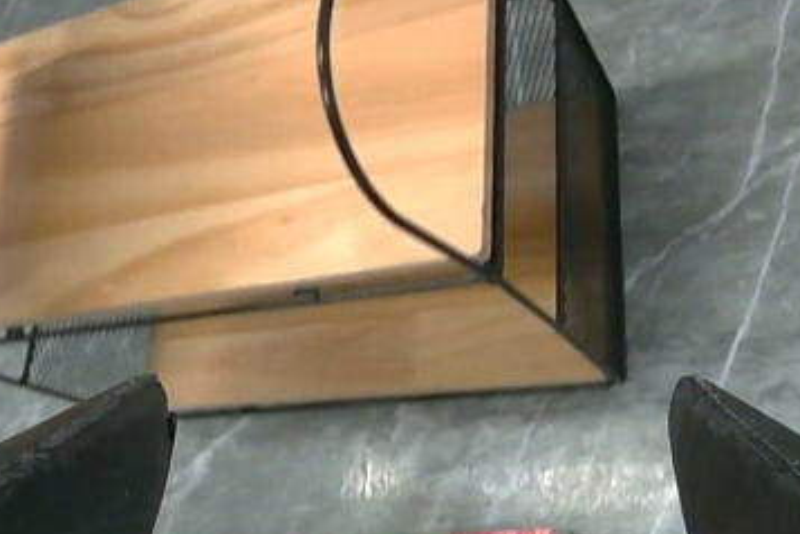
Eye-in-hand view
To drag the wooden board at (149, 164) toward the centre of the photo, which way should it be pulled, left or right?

right

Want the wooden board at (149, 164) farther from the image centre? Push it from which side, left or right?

right

